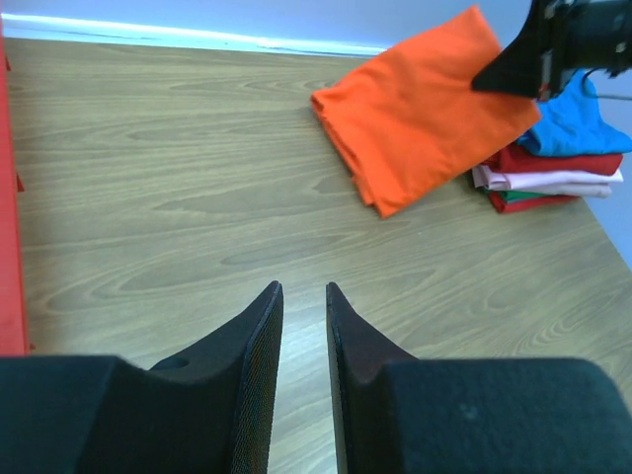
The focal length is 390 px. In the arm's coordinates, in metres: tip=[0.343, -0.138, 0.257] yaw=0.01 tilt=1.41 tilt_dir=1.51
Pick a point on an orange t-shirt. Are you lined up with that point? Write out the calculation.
Orange t-shirt: pixel (407, 122)
Going straight down, the gripper lands at: (212, 387)
Error right in the image ≈ 0.190 m
Error up in the image ≈ 0.316 m
Image right, in the arm's axes = (cos(yaw), sin(yaw)) = (cos(0.01), sin(0.01)) = (1.000, 0.010)
Image up, in the arm's axes = (-sin(yaw), cos(yaw)) = (-0.010, 1.000)
Move = error right × image right + error up × image up = 0.190 × (1.000, 0.010) + 0.316 × (-0.010, 1.000) = (0.187, 0.318) m
Goal = tip + move = (0.343, -0.138) + (0.187, 0.318) = (0.530, 0.180) m
Distance to move = √(0.187² + 0.318²) = 0.369 m
Lined up (within 0.02 m)? 0.369 ≥ 0.02, so no
